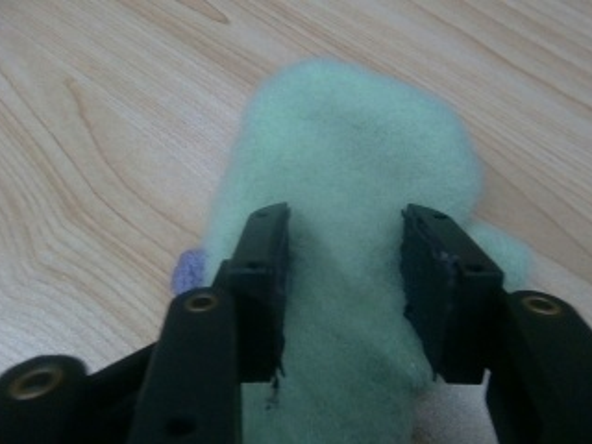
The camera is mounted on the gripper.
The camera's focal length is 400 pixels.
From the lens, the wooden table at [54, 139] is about 0.137 metres away.
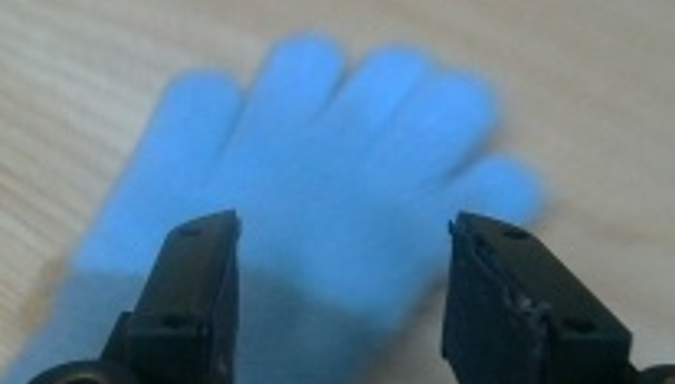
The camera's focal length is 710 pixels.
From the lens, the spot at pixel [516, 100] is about 0.183 metres away.
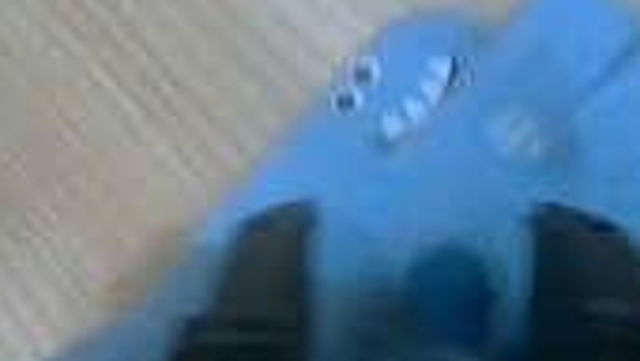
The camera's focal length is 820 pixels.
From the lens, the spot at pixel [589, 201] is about 0.117 metres away.
